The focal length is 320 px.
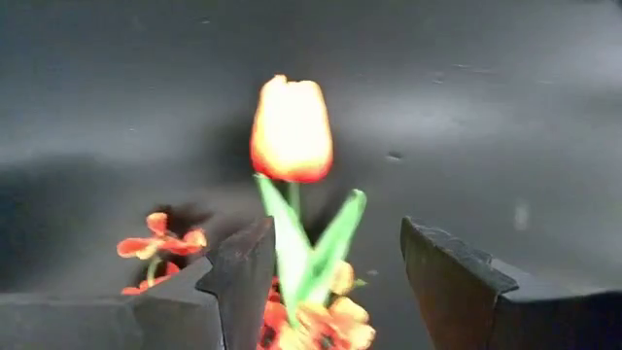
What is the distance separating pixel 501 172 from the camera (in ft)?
0.604

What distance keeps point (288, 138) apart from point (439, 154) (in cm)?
9.2

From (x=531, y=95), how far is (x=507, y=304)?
0.163 m

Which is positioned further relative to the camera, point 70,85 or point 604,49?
point 604,49

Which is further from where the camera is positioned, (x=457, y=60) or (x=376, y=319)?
(x=376, y=319)

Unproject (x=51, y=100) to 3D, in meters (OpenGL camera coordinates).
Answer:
(-0.120, 0.035, -0.143)

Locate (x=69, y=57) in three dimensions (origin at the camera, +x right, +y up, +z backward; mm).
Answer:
(-109, 54, -140)

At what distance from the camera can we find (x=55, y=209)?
0.154 m

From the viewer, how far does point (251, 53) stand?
0.150 metres

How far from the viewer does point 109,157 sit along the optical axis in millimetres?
152

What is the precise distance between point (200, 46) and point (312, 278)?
123 millimetres

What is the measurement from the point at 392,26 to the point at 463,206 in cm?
10.9

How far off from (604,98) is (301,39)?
0.588ft

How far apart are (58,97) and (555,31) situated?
25.2cm

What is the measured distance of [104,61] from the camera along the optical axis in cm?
14.2

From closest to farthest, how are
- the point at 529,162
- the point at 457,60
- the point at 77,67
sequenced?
the point at 77,67 → the point at 457,60 → the point at 529,162

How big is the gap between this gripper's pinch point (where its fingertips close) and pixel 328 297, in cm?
7.2

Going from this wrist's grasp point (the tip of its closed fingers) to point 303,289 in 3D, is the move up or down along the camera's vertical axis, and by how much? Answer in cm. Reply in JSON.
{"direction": "down", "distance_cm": 3.6}

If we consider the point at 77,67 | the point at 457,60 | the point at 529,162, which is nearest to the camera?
the point at 77,67

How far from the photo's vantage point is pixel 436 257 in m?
0.080

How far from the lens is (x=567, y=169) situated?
19.0cm

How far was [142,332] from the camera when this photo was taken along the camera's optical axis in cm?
3.6

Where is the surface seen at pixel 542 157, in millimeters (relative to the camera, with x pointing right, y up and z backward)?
(137, 12, -185)

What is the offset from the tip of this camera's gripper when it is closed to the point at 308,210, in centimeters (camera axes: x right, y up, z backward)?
(-1.3, 0.1, -6.3)

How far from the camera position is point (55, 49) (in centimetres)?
13.8

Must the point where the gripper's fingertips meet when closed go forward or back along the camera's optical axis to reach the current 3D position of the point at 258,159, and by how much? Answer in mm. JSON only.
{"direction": "forward", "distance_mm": 27}

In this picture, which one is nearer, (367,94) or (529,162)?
(367,94)
